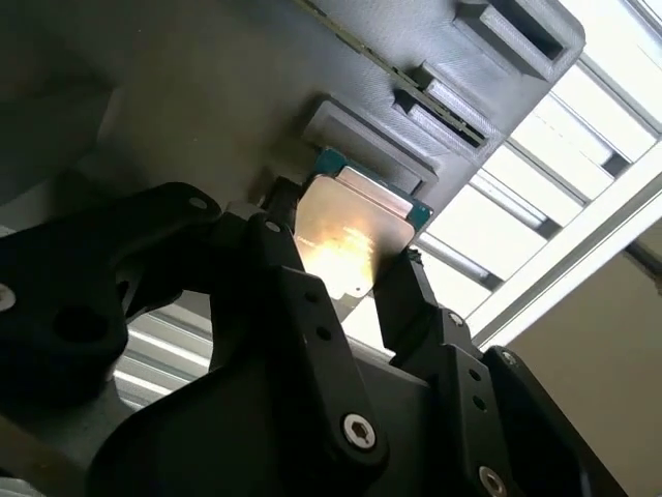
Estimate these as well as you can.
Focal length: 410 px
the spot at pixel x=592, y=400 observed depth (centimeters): 53
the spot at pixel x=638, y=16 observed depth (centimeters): 16
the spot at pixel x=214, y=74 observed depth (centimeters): 16
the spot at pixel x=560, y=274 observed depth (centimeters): 22
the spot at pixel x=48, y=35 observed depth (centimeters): 15
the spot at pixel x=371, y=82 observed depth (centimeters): 16
